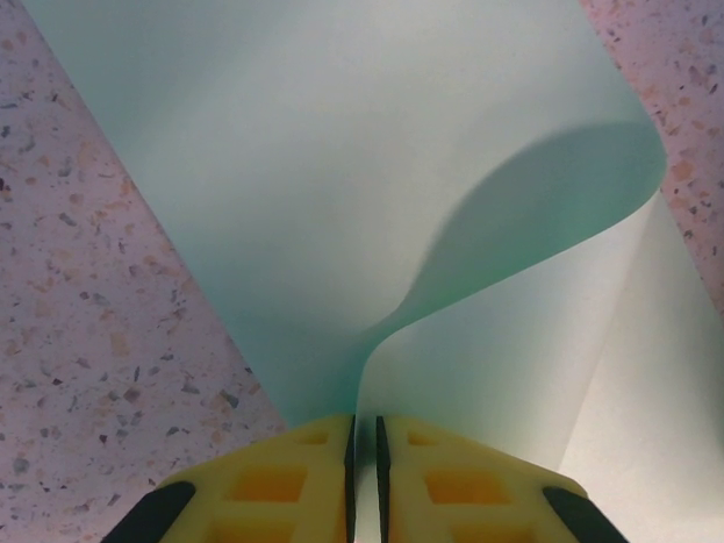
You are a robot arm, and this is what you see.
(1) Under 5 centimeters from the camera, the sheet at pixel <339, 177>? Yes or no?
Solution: no
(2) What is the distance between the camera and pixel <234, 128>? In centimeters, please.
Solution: 9.1
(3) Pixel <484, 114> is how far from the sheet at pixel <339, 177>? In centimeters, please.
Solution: 3.2
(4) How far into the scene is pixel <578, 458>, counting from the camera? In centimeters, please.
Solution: 10.2
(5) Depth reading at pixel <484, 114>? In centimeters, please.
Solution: 9.2
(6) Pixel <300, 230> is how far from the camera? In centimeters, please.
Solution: 9.4
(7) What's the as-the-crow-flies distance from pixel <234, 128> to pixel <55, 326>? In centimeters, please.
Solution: 5.6
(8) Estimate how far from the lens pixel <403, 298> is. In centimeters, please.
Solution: 9.6
